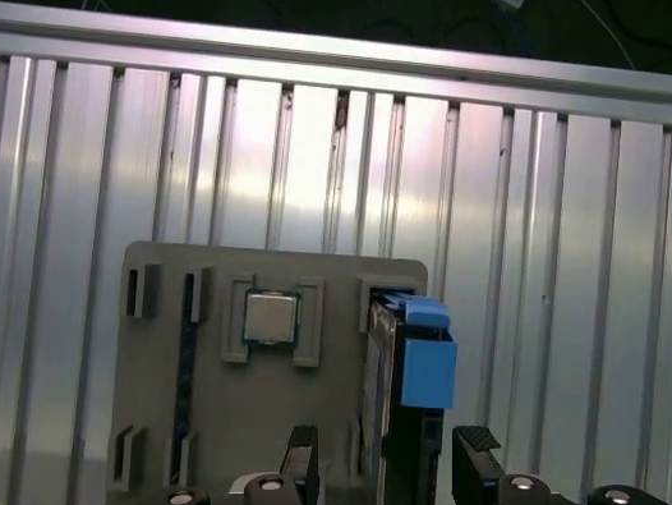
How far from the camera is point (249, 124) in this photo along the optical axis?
0.361 meters

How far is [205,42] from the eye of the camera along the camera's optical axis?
0.361 m

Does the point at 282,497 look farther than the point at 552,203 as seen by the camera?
No

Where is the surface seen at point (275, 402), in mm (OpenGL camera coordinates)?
(-41, -102, -345)

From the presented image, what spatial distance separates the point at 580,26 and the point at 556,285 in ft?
3.704

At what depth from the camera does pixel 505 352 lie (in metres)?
0.356

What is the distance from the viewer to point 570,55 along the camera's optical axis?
3.986 feet

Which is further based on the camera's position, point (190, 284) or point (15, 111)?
point (15, 111)

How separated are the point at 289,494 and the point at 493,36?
4.287ft

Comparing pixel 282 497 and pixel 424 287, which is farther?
pixel 424 287

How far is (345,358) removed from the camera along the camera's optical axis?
346 millimetres

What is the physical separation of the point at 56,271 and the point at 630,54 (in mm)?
1362

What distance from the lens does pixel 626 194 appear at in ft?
1.180

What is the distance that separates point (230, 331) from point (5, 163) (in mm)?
199

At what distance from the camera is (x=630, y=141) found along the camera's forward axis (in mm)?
361

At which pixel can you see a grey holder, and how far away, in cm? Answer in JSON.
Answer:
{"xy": [274, 412], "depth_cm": 34.5}

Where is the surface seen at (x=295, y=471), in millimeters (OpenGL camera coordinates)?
(-9, -52, -120)

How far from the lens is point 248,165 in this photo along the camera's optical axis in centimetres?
36.0
